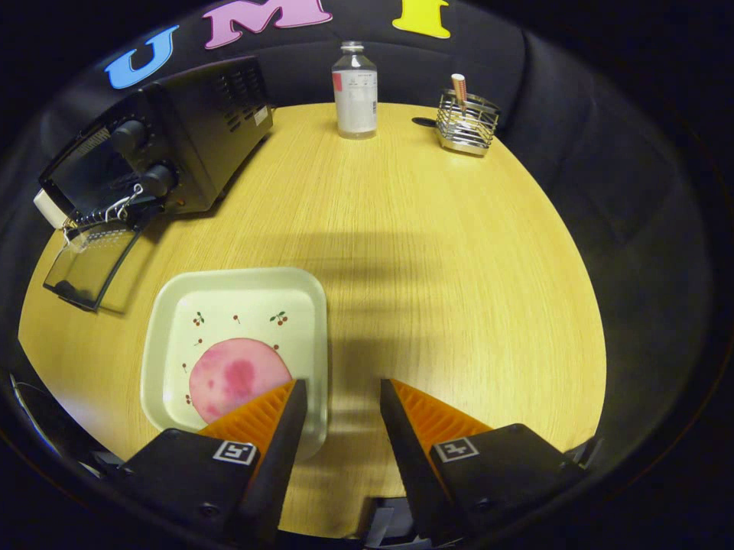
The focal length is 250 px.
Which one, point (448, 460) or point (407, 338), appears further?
point (407, 338)

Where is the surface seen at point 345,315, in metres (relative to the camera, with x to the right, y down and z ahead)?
(-0.016, 0.035, 0.189)

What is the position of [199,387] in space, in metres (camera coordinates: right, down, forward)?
(-0.128, 0.100, 0.143)

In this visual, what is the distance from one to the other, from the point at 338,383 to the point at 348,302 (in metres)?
0.07

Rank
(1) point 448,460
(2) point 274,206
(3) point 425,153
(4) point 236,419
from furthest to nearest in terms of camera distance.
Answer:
(3) point 425,153
(2) point 274,206
(4) point 236,419
(1) point 448,460

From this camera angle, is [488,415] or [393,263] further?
[393,263]

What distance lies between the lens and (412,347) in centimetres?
17.7

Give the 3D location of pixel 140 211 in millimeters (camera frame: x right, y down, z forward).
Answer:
(-262, -91, 194)

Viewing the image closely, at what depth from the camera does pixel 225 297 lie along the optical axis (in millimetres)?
191

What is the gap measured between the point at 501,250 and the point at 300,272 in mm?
197

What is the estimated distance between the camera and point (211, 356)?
0.16m

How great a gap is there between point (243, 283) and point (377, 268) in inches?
4.52

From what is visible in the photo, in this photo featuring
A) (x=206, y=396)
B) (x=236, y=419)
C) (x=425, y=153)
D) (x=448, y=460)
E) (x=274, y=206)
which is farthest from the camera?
(x=425, y=153)

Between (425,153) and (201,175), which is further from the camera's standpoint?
(425,153)

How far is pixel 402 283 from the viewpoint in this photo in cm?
20.5

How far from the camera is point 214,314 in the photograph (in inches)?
7.16

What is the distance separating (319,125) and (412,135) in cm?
16.9

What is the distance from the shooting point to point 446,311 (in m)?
0.19

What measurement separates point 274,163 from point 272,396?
1.079 ft

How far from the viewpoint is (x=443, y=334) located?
182 millimetres

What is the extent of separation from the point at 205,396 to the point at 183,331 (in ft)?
0.23

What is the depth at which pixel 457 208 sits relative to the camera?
25.8cm

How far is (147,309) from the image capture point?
7.00 inches
